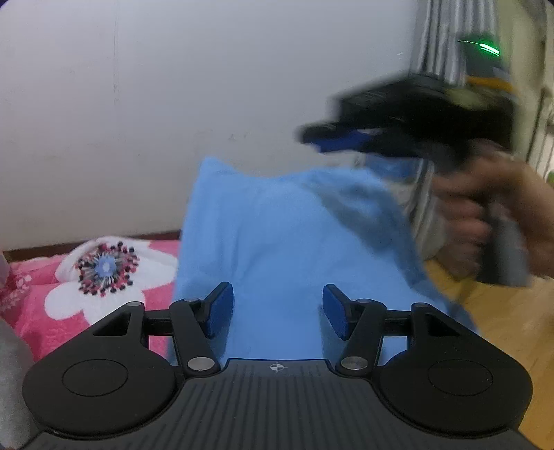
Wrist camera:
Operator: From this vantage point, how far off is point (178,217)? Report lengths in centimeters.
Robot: about 109 cm
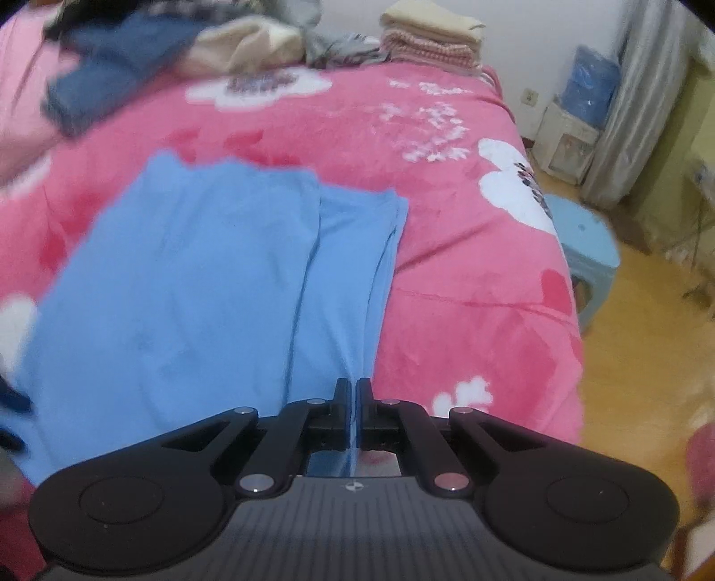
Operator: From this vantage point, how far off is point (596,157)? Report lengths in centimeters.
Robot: about 115 cm
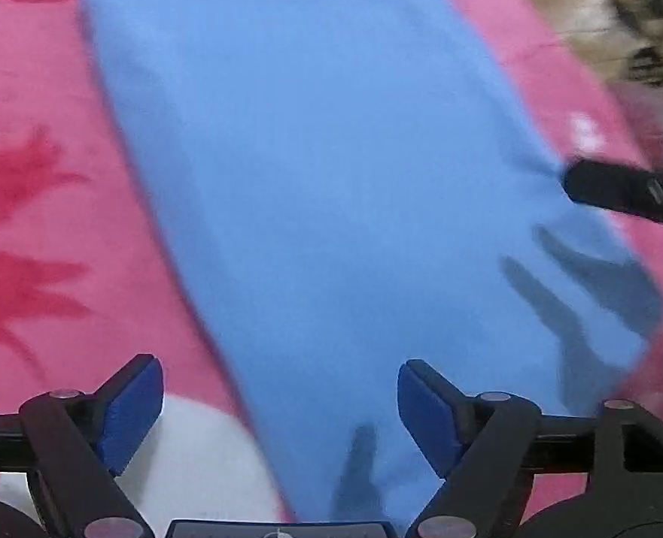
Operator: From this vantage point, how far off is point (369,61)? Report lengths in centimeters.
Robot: about 25 cm
